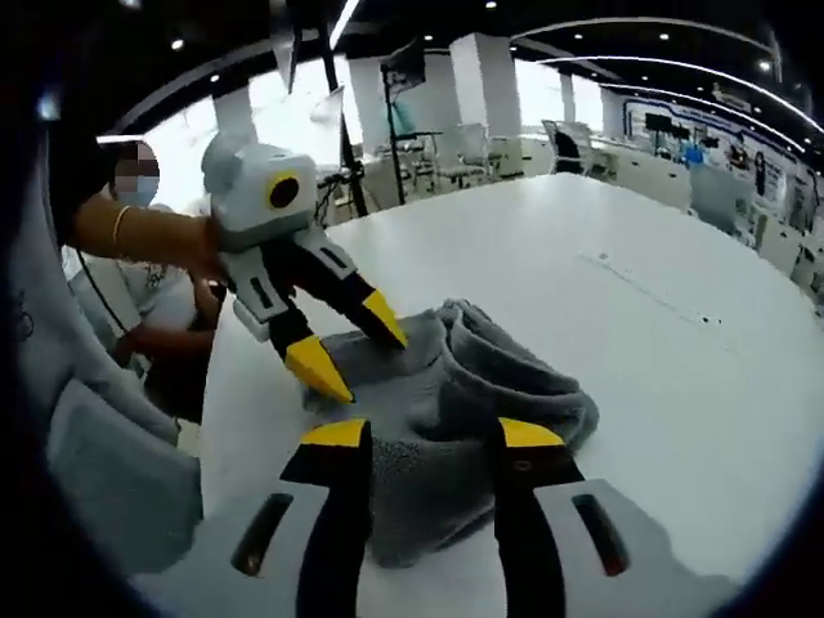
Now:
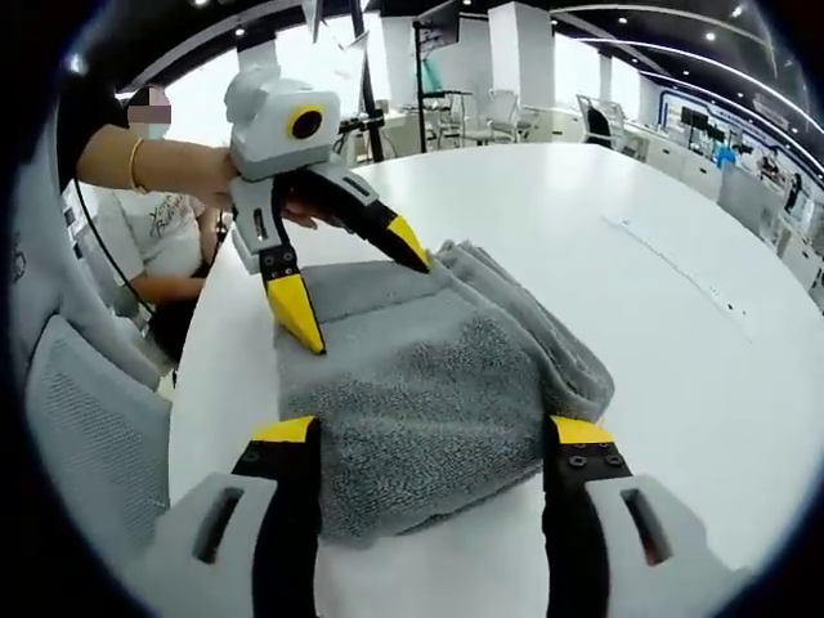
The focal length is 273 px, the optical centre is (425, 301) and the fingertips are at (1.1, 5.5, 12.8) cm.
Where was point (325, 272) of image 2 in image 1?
[333, 339]
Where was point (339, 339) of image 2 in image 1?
[363, 390]
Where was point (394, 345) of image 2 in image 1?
[408, 398]
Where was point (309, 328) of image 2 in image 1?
[334, 382]
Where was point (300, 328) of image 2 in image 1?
[325, 382]
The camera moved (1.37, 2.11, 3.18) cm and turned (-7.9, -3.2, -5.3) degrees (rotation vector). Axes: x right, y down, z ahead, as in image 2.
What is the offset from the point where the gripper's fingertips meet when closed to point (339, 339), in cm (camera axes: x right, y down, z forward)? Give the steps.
In image 1: (363, 390)
Lens distortion: small
With the camera's turn undone = (363, 390) rotated by (7.9, 3.2, 5.3) degrees = (375, 344)
Disparity in x = 375 − 339 = 36 px
Pixels from centre = 375 − 425 = -50 px
Depth = (focal length × move right − pixels from centre × move ahead) / disparity = (273 × 1.37 − (-50) × 3.18) / 36 = (374.01 − (-159)) / 36 = 533.01 / 36 = 14.8 cm
Right of the camera ≈ -4.9 cm
Down from the camera ≈ 2.2 cm
Offset = (right, down, depth) − fingertips = (-4.9, 2.2, 14.8) − (1.1, 5.5, 12.8) = (-6.0, -3.3, 2.0) cm
Between the fingers? no
